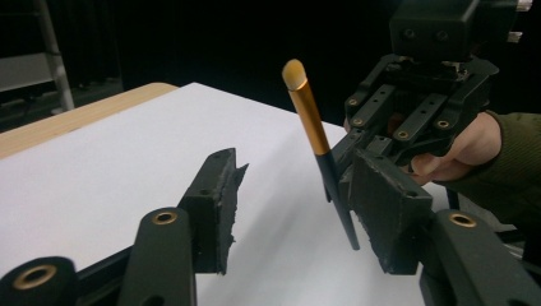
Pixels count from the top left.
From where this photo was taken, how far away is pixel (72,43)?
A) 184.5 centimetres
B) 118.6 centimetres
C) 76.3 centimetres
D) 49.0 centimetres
A) 184.5 centimetres
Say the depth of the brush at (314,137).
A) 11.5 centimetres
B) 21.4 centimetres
A) 11.5 centimetres
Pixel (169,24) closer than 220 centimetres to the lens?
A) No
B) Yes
B) Yes
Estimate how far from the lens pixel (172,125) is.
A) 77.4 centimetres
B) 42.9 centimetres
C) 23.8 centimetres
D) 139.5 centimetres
B) 42.9 centimetres
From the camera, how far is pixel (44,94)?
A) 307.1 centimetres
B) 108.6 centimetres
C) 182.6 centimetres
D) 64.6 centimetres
C) 182.6 centimetres
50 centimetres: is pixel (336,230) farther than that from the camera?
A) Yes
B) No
B) No
